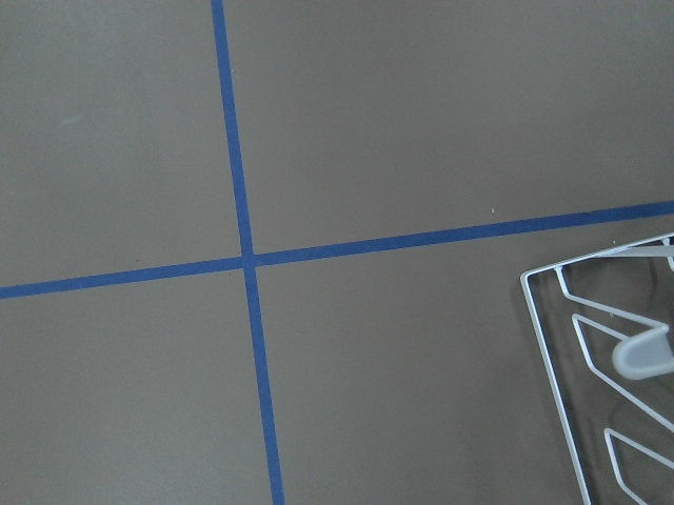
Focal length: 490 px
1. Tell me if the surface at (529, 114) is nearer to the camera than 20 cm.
no
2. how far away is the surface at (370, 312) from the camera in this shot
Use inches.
15.5 in
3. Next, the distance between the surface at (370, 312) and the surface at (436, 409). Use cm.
9.2 cm
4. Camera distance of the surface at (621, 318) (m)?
0.367 m
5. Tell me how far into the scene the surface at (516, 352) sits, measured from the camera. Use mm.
378 mm
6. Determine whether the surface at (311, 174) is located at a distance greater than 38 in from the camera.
no
